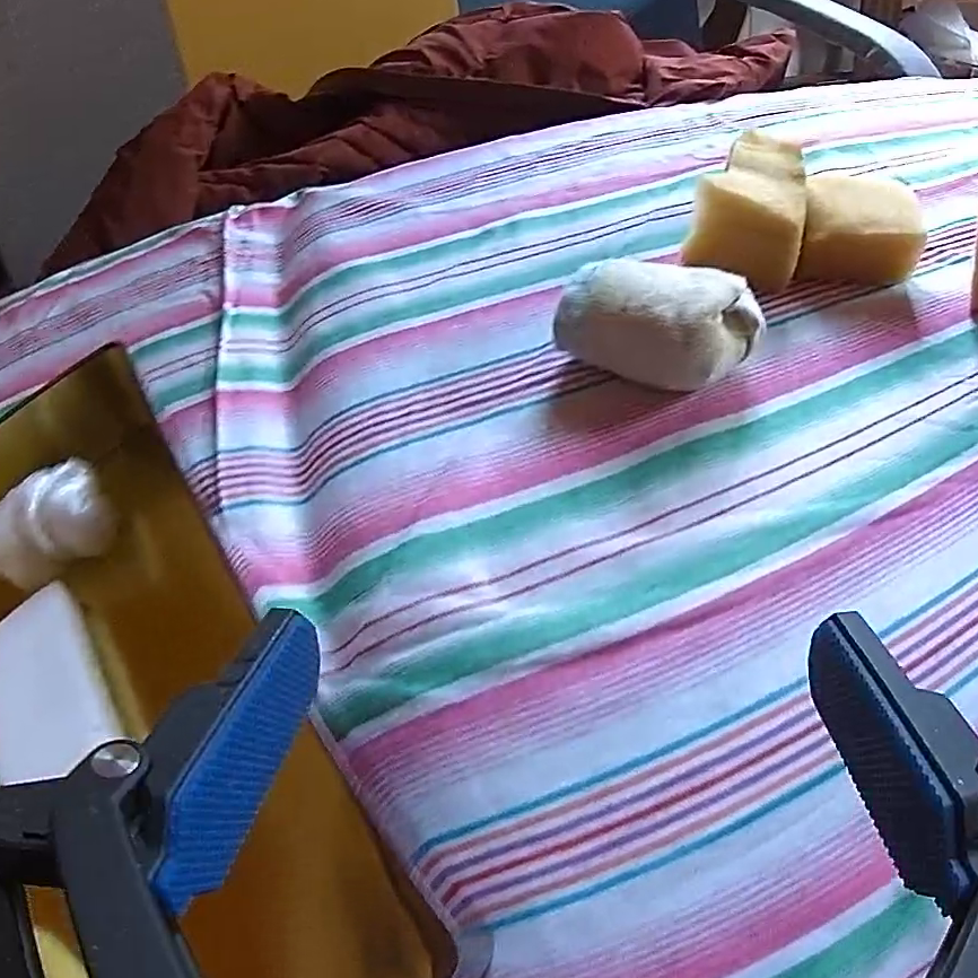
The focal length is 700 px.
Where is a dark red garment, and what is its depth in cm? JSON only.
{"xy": [512, 67], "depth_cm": 52.6}
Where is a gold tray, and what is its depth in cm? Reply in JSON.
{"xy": [324, 954], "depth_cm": 15.1}
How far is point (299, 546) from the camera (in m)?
0.256
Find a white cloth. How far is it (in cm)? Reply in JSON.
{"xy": [669, 328], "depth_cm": 26.0}
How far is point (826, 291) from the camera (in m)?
0.330
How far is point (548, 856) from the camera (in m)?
0.168
